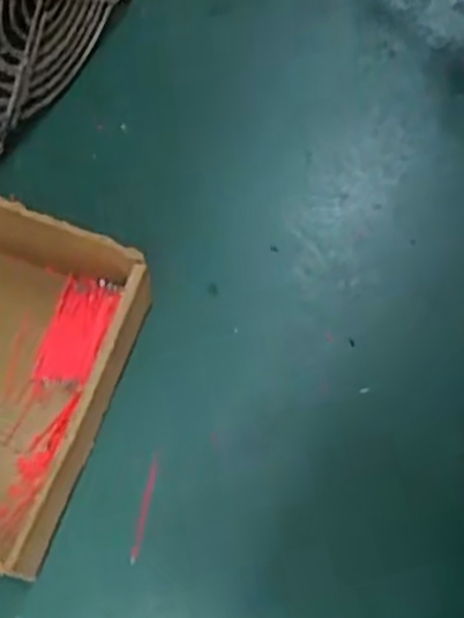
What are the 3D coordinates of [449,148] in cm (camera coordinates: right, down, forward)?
(11.9, -8.8, 44.6)

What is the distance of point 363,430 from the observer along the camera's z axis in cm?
39.3

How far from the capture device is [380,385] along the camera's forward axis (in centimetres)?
40.0

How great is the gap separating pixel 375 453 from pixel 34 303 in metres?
0.180

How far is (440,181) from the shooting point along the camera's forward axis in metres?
0.440

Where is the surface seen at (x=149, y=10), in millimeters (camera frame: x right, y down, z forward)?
(-48, -174, 474)

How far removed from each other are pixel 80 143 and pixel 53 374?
128 mm

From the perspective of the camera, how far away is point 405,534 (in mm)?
373

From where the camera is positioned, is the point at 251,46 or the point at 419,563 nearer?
the point at 419,563

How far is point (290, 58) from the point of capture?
1.532ft

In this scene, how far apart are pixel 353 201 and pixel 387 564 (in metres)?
0.182

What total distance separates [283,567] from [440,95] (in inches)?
10.52

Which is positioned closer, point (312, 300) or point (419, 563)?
point (419, 563)

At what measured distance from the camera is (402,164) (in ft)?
1.453

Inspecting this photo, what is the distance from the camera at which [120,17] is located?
0.466 m

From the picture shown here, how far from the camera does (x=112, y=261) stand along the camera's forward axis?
0.378 metres

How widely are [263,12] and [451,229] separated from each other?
0.172m

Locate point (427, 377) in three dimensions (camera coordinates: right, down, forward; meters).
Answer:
(0.095, 0.033, 0.399)

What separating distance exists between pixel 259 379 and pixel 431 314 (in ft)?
0.302

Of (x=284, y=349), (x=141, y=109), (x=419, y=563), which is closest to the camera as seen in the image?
(x=419, y=563)

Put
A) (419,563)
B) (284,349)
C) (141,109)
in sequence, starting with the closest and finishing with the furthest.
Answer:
(419,563) → (284,349) → (141,109)

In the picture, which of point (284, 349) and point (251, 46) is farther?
point (251, 46)

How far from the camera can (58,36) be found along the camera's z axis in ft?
1.368
